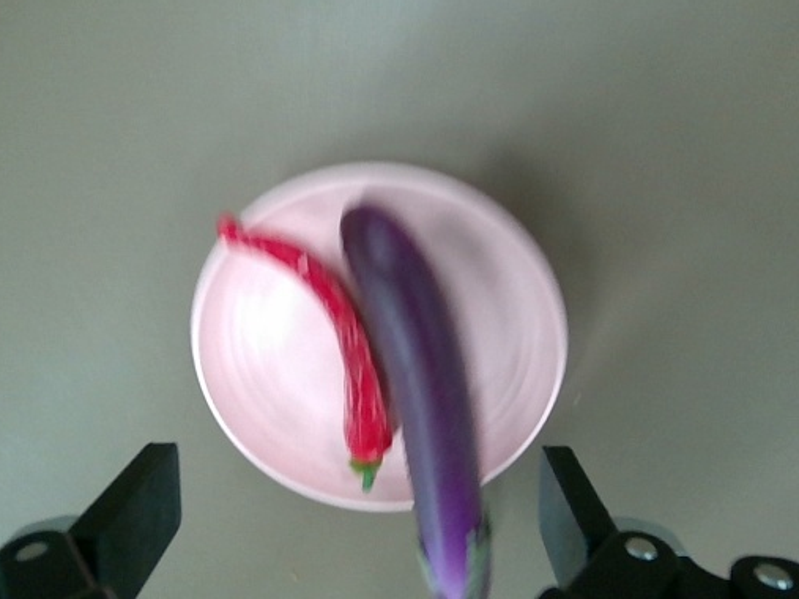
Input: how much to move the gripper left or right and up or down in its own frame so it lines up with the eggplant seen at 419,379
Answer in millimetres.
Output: Right 20 mm, down 28 mm
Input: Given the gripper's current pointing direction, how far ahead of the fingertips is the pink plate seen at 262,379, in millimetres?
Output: 184 mm
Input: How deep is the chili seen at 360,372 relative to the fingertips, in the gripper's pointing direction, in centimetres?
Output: 15.6 cm
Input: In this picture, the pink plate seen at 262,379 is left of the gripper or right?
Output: Left
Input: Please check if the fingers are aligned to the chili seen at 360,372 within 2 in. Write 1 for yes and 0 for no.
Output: 1
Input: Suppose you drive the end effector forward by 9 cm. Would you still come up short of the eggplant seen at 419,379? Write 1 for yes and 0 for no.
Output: 1
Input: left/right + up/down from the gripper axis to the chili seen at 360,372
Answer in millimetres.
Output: Left 11 mm, down 28 mm
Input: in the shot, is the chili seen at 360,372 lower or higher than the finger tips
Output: Higher
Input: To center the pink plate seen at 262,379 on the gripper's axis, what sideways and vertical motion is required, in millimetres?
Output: Left 69 mm, down 41 mm
